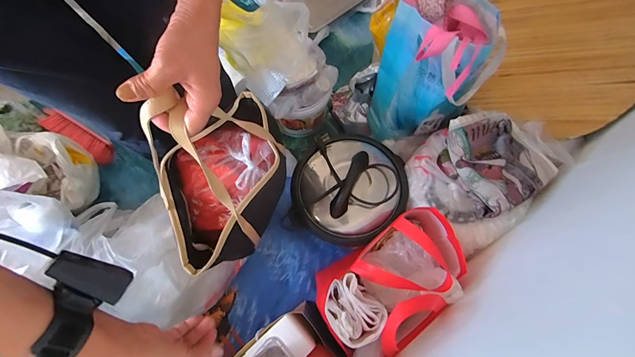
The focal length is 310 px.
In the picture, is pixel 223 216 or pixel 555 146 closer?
pixel 223 216

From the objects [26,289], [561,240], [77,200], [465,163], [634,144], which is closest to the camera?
[26,289]

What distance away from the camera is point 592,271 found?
1.31 m

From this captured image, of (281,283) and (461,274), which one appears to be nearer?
(461,274)

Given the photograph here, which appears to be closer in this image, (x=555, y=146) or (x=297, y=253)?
(x=555, y=146)

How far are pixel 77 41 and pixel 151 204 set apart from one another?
1.609 ft

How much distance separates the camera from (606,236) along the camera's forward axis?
1288 millimetres

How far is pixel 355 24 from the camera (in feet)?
3.83

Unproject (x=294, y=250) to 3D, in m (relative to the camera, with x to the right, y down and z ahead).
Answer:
(-0.067, 0.209, 0.901)

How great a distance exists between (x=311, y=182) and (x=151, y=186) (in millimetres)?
522

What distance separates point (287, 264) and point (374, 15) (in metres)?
0.77

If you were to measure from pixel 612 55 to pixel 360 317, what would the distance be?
2.730ft

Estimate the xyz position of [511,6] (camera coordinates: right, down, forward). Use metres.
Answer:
(0.511, -0.451, 0.816)

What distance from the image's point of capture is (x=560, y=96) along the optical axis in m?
0.76

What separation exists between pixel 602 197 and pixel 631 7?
2.979 feet

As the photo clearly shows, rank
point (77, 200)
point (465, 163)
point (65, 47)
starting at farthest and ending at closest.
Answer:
1. point (77, 200)
2. point (465, 163)
3. point (65, 47)

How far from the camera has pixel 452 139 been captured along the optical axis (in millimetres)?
660

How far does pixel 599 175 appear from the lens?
131.1 centimetres

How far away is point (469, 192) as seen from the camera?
2.153ft

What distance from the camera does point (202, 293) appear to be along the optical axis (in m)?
0.79

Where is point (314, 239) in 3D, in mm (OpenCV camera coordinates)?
(-8, 181, 925)

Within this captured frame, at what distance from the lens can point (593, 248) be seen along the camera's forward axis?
1333mm

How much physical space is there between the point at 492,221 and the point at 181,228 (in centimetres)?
61.7
